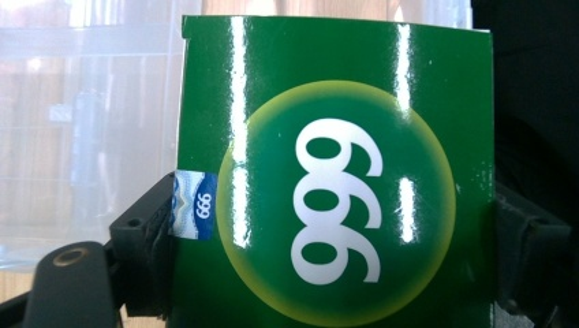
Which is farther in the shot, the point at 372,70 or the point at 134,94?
the point at 134,94

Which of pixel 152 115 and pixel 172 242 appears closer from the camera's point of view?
pixel 172 242

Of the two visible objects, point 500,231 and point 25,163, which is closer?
point 500,231

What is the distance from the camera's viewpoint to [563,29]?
239 mm

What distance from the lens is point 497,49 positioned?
25.6 cm

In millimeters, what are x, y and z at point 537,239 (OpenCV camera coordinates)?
(53, 16, 63)

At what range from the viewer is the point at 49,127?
276 millimetres

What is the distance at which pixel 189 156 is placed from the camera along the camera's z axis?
0.075 meters

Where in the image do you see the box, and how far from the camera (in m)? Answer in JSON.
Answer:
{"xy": [335, 185], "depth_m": 0.073}

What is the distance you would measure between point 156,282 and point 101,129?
0.257 m

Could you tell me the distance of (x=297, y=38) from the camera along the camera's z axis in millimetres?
75

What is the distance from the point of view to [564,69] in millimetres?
239

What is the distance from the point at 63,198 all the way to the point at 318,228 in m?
0.292

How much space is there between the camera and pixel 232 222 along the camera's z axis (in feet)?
0.240

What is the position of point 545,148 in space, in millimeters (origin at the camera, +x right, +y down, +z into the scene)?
(225, -14, 259)

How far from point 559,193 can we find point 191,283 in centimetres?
36.9

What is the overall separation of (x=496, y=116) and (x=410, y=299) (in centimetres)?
27.8

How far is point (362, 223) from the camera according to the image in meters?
0.072
